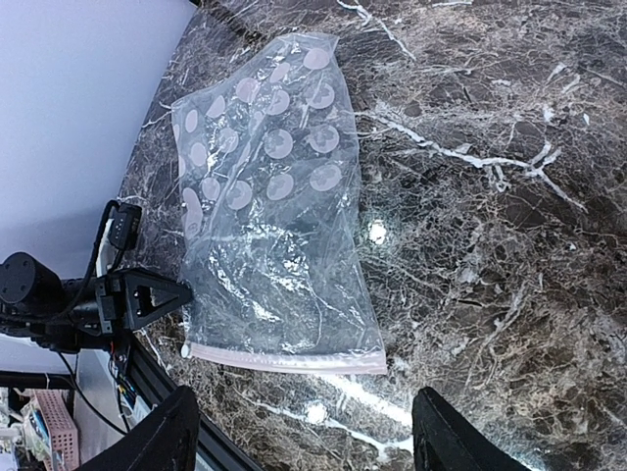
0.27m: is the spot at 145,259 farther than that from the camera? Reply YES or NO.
YES.
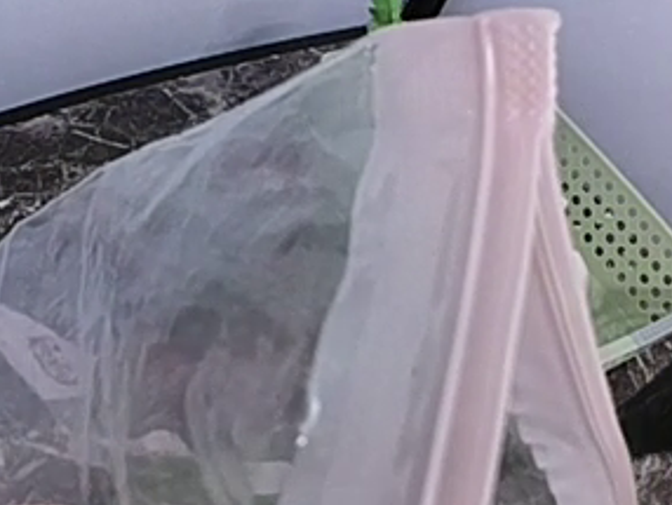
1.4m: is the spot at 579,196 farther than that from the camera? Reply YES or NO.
NO.
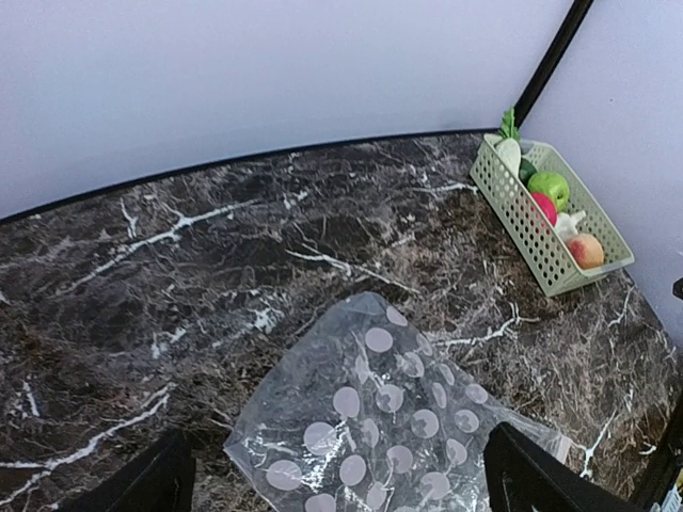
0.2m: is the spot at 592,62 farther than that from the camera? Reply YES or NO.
YES.
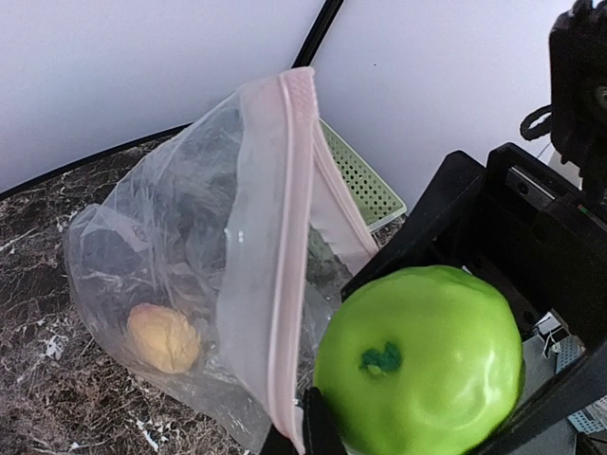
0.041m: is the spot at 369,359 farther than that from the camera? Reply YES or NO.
YES.
